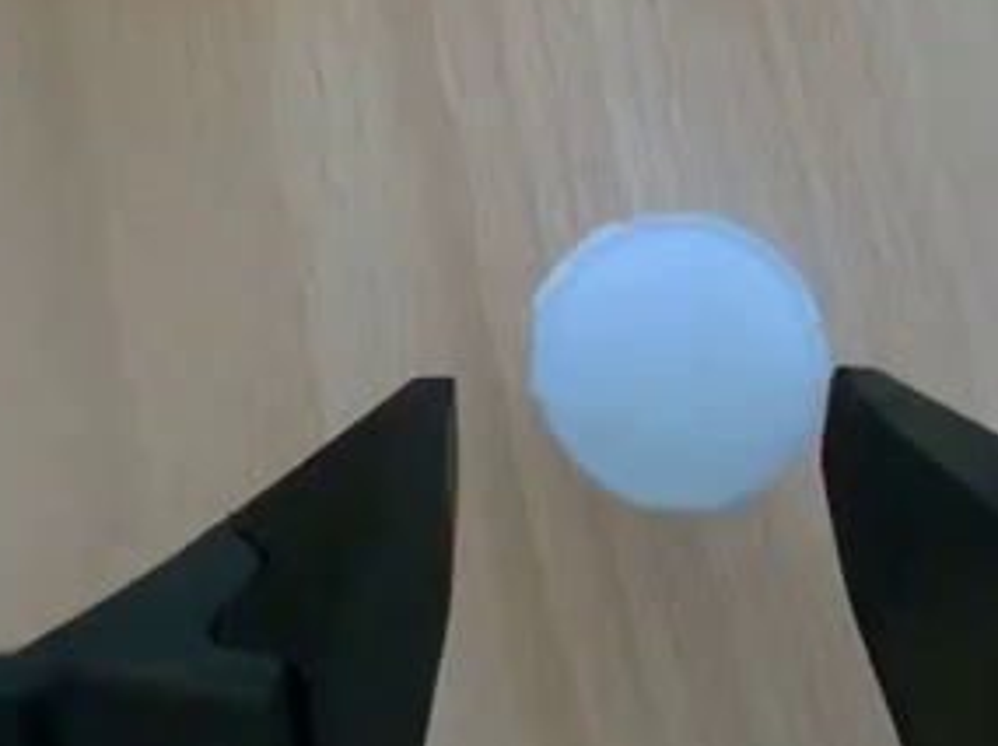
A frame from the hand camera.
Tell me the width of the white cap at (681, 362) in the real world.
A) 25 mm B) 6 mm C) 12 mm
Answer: A
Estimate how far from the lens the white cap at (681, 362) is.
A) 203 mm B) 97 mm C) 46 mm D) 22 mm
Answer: B
